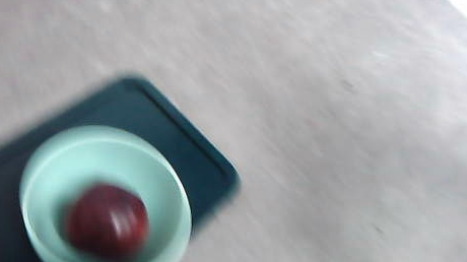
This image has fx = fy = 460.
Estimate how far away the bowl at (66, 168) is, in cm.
34.6
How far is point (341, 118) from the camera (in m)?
0.548
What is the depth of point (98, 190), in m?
0.353
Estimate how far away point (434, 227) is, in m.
0.511
